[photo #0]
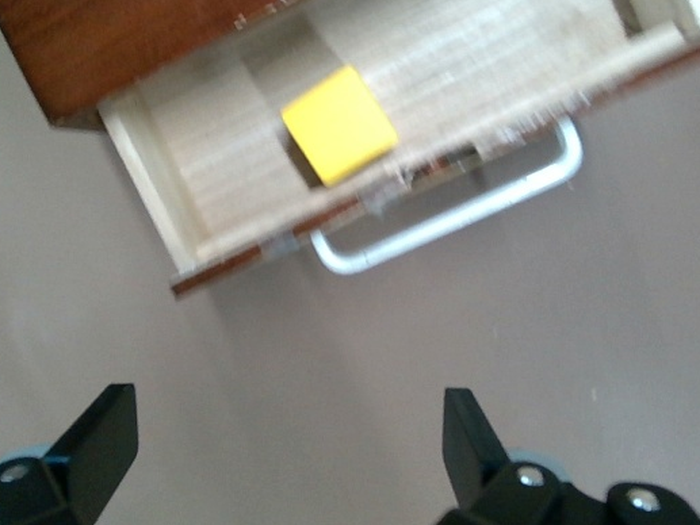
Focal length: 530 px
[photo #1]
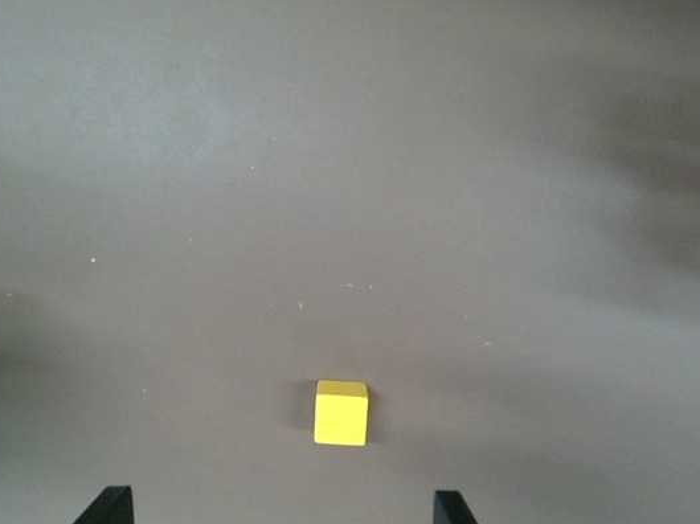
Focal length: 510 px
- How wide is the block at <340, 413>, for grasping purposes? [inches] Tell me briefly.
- Best guess: 2.0 inches.
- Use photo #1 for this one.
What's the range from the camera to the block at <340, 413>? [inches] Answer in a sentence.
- I'd estimate 19.4 inches.
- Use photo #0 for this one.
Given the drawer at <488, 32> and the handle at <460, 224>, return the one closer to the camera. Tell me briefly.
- The drawer, it seems.
